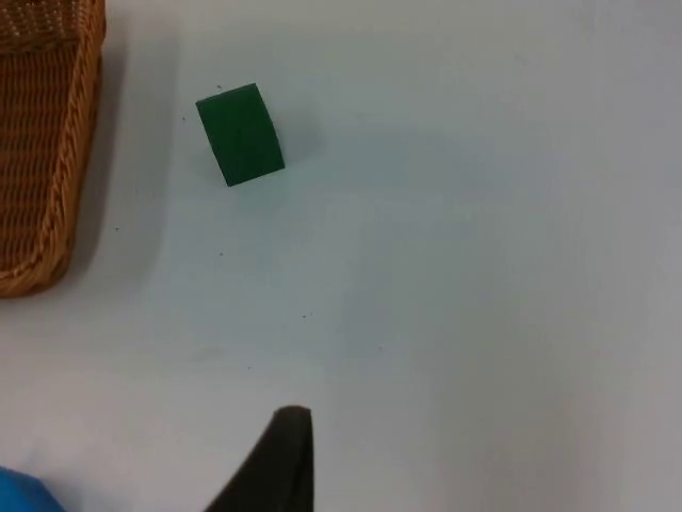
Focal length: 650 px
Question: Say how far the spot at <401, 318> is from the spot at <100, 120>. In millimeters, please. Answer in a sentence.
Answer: The straight-line distance between the spot at <401, 318> and the spot at <100, 120> is 313mm.

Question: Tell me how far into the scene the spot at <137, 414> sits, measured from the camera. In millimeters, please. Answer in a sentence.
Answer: The range from the camera to the spot at <137, 414> is 443mm.

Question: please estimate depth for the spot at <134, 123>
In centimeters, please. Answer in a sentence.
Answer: The camera sees the spot at <134, 123> at a depth of 55.4cm.

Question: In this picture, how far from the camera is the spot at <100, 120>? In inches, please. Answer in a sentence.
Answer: The distance between the lens and the spot at <100, 120> is 22.0in.

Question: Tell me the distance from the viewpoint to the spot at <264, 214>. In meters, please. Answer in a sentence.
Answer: The spot at <264, 214> has a depth from the camera of 0.504m.

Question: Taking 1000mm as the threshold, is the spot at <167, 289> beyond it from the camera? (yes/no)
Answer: No

